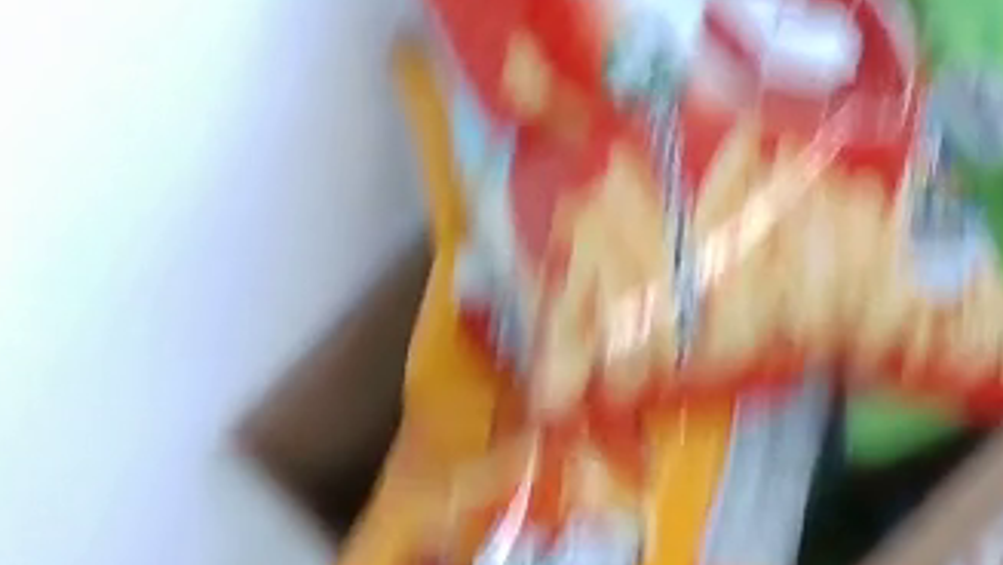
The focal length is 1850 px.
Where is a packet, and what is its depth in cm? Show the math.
Position in the image: (673, 32)
Endpoints: (466, 164), (914, 59)
Apparent size = sqrt((914 - 466)^2 + (164 - 59)^2) = 460 px
Actual size ≈ 12.0 cm
Depth = focal length * actual size / apparent size = 1850 * 12.0 / 460 = 48.3 cm
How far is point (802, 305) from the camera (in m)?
0.460
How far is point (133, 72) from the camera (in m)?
0.550
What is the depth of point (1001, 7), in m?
0.496
